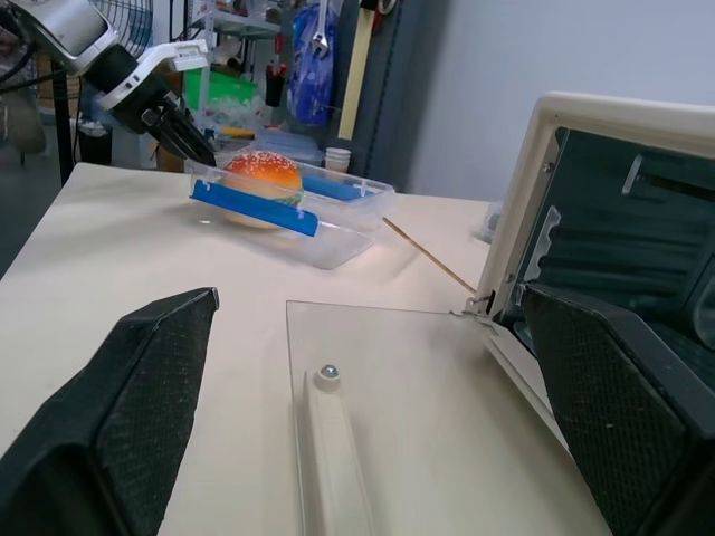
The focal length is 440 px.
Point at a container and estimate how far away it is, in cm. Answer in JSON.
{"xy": [333, 223], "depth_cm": 43.2}
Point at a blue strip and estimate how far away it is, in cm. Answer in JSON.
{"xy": [219, 195], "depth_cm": 41.9}
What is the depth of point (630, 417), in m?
0.07
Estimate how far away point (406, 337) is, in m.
0.34
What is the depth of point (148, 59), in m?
0.42
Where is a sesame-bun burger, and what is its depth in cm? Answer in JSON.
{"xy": [272, 172], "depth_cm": 44.5}
